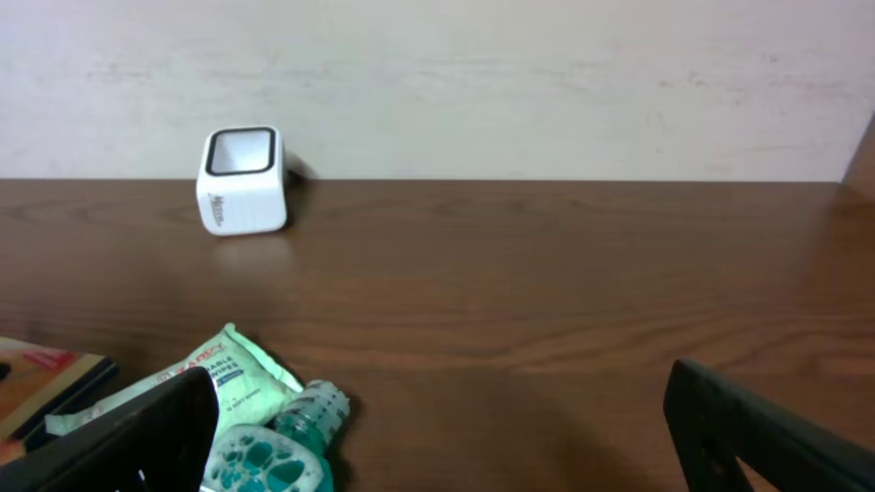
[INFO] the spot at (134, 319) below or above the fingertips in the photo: above
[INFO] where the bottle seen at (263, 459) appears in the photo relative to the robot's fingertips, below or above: below
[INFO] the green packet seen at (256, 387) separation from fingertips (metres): 0.216
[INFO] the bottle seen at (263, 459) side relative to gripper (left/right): left
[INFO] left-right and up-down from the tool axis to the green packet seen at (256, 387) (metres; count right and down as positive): (-0.110, 0.123)
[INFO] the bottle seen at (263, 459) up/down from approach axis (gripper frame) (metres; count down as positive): 0.119
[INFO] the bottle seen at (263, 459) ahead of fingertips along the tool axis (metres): 0.083
